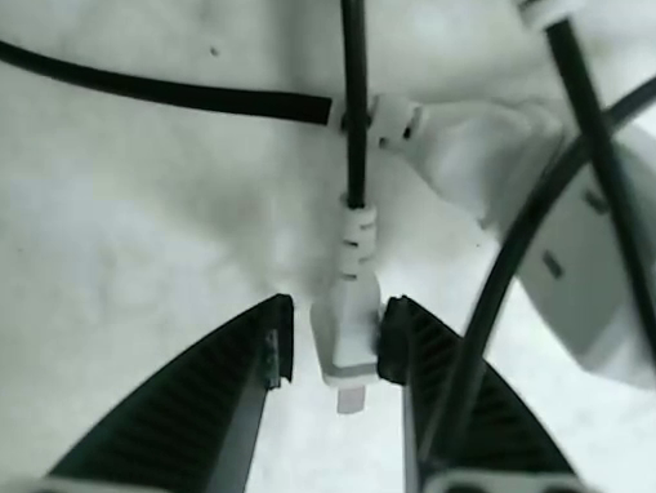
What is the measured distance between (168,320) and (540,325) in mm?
90

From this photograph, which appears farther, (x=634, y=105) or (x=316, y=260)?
(x=316, y=260)

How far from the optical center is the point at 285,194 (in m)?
0.124

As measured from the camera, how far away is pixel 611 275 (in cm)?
7.9

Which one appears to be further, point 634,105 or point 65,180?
point 65,180

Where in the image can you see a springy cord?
(352,127)

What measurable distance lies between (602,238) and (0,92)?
0.370 ft

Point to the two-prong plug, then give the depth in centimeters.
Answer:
(347,340), 12.1 centimeters

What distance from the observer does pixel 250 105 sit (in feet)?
0.365

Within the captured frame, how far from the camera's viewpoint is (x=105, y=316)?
0.144m

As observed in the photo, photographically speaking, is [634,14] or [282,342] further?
[282,342]

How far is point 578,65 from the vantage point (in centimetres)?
6.9

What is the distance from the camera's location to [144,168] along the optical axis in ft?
0.402

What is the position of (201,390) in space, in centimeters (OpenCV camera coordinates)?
(-2.2, 2.5, 10.0)

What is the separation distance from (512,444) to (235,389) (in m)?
0.046

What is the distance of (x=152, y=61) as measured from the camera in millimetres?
111

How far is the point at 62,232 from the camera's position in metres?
0.132

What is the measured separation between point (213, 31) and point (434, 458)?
0.271 feet

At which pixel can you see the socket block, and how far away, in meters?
[603,253], 0.081 meters

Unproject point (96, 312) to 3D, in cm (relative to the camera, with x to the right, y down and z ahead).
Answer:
(-5.7, 1.6, 14.3)
